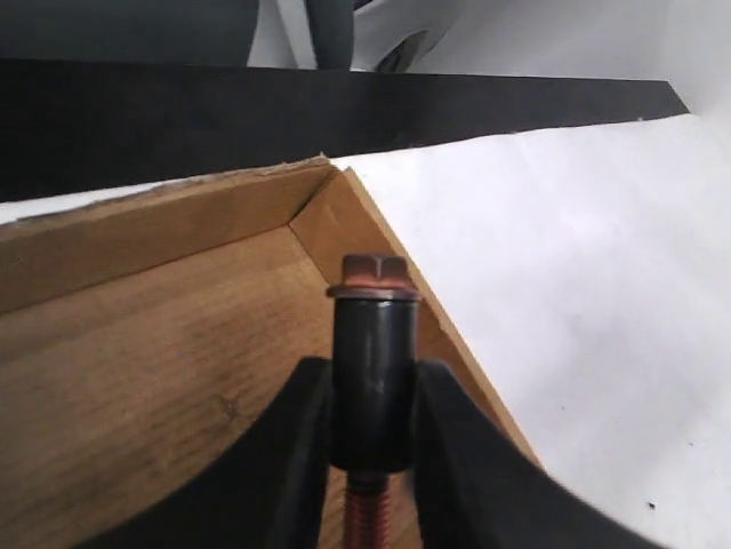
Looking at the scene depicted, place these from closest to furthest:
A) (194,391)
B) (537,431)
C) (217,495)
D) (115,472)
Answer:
(217,495), (115,472), (194,391), (537,431)

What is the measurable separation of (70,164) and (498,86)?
11.65 inches

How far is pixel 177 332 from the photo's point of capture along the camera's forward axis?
187 millimetres

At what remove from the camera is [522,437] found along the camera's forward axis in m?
0.201

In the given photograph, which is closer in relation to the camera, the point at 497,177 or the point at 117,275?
the point at 117,275

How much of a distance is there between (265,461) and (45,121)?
17.3 centimetres

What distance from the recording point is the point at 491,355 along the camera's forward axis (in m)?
0.264

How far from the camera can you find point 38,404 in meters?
0.156

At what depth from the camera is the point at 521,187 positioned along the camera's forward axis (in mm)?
352

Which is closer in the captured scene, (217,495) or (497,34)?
(217,495)

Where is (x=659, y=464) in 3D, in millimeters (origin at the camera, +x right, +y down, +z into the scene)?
(151, 110, 292)

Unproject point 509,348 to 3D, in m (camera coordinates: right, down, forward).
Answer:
(0.070, 0.048, 0.274)

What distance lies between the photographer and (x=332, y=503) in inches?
7.34

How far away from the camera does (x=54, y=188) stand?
0.190 meters

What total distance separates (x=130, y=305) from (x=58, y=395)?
3.4 centimetres

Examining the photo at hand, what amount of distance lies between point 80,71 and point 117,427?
13.6cm

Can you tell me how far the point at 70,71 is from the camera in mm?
215
